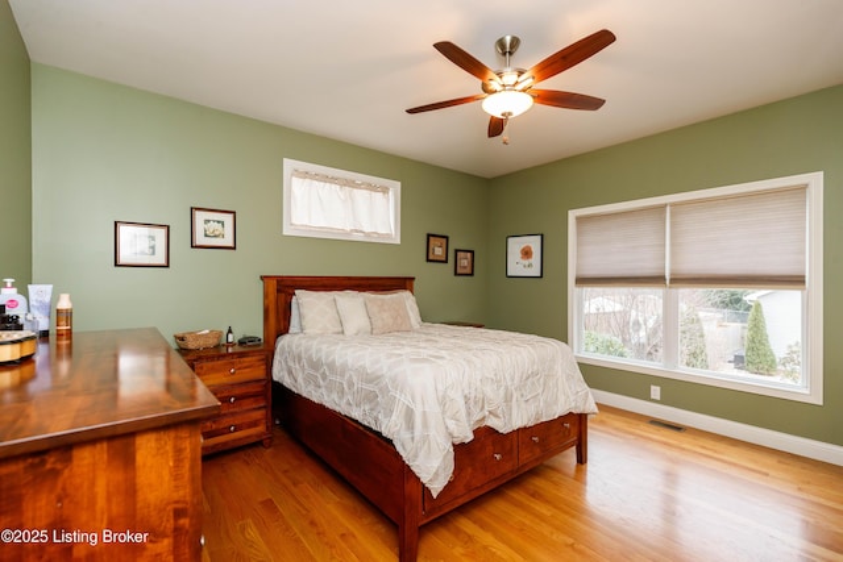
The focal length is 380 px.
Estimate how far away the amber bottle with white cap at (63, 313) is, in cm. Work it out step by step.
Edge pixels: (64, 293), (64, 339)
Physical span ≈ 20.7 cm
Apparent span = 339 − 293 = 46 px
Distance = focal length × physical span ÷ apparent span = 380 × 20.7 ÷ 46 = 171.0 cm
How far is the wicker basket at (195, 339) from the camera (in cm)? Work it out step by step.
Edge pixels: (175, 342), (222, 337)
Physical span ≈ 34.9 cm
Apparent span = √((222 − 175)² + (342 − 337)²) = 47 px
Distance = focal length × physical span ÷ apparent span = 380 × 34.9 ÷ 47 = 282.2 cm
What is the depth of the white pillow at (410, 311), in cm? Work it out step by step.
Edge pixels: (403, 291), (420, 328)
Physical span ≈ 40.8 cm
Apparent span = √((420 − 403)² + (328 − 291)²) = 41 px
Distance = focal length × physical span ÷ apparent span = 380 × 40.8 ÷ 41 = 378.1 cm
